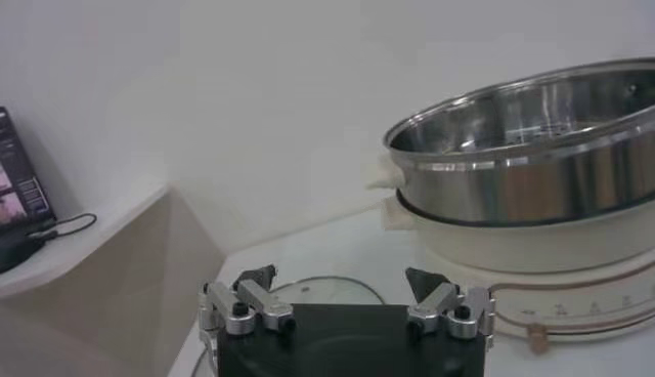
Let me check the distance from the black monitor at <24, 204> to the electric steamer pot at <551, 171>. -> Estimated: 957 millimetres.
